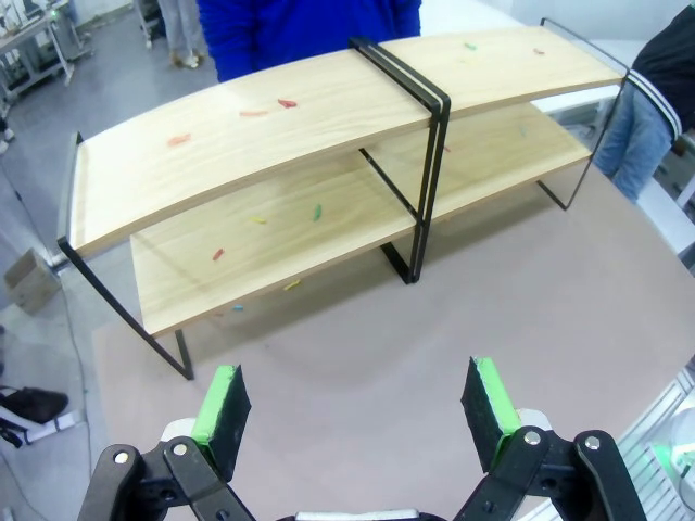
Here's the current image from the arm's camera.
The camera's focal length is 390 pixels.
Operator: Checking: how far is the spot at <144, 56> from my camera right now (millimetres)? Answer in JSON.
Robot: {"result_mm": 2927}
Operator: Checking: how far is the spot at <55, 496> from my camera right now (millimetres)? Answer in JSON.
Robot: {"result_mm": 1101}
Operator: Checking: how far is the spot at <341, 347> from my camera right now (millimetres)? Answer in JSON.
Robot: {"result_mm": 618}
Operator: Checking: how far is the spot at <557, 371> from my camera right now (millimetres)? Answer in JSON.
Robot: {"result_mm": 576}
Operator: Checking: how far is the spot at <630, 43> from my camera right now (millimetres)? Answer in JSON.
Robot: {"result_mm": 1391}
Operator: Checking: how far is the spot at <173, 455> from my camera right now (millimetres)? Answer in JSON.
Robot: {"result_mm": 87}
